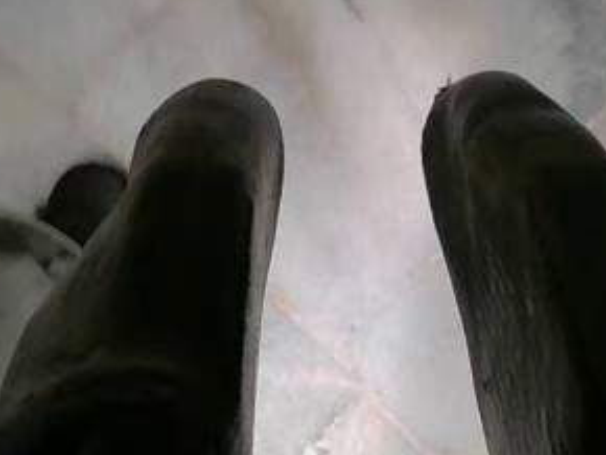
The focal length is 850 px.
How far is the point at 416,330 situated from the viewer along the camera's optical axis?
652 millimetres

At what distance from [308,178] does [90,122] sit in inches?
6.34

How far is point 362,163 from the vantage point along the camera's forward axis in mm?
630

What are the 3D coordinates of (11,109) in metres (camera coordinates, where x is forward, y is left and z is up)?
(0.601, 0.205, 0.084)

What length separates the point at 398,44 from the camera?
61.9 centimetres

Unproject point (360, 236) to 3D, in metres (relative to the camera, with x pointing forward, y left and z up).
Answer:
(0.638, -0.043, -0.006)

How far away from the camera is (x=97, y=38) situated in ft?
1.963

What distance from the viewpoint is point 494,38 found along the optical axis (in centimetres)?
62.5

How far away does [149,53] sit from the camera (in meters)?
0.604

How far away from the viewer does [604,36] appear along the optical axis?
0.633 metres

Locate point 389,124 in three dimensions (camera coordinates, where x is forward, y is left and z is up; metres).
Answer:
(0.628, -0.065, 0.078)

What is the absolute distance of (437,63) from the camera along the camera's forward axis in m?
0.624

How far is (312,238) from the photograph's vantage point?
635mm
